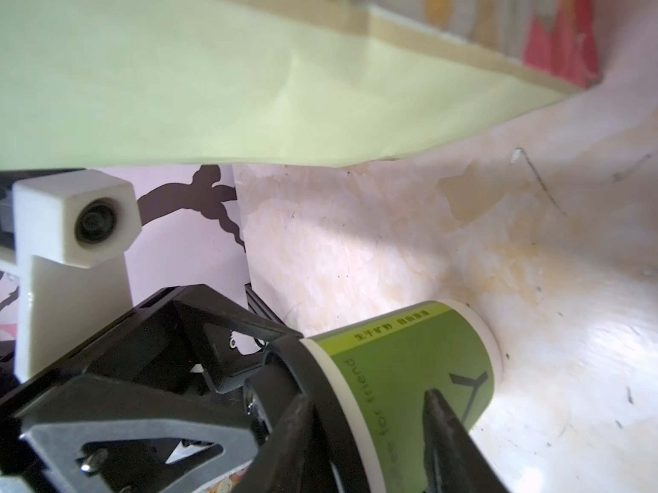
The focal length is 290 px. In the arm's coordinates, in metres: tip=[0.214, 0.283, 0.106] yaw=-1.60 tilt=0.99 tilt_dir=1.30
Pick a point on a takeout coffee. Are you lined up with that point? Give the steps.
Takeout coffee: pixel (412, 367)
Where the gripper would land if it went straight down: (519, 317)
Gap right in the picture ≈ -0.011 m
Gap up in the picture ≈ -0.006 m
Picture right, in the arm's axes = (cos(yaw), sin(yaw)) = (cos(-1.60), sin(-1.60)) = (-0.029, -1.000)
Picture up, in the arm's axes = (-sin(yaw), cos(yaw)) = (1.000, -0.029)
Move = gap right × picture right + gap up × picture up = -0.011 × (-0.029, -1.000) + (-0.006) × (1.000, -0.029) = (-0.006, 0.011) m
Goal = tip + move = (0.214, 0.283) + (-0.006, 0.011) = (0.208, 0.294) m
Distance to move = √((-0.006)² + 0.011²) = 0.013 m
Lined up (within 0.02 m)? 0.013 < 0.02, so yes
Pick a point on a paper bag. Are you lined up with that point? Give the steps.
Paper bag: pixel (191, 88)
Where the gripper would land if it went straight down: (519, 317)
Gap right in the picture ≈ 0.002 m
Gap up in the picture ≈ 0.085 m
Picture right, in the arm's axes = (cos(yaw), sin(yaw)) = (cos(-1.60), sin(-1.60)) = (-0.029, -1.000)
Picture up, in the arm's axes = (-sin(yaw), cos(yaw)) = (1.000, -0.029)
Move = gap right × picture right + gap up × picture up = 0.002 × (-0.029, -1.000) + 0.085 × (1.000, -0.029) = (0.085, -0.004) m
Goal = tip + move = (0.214, 0.283) + (0.085, -0.004) = (0.299, 0.279) m
Distance to move = √(0.085² + (-0.004)²) = 0.085 m
Lined up (within 0.02 m)? 0.085 ≥ 0.02, so no
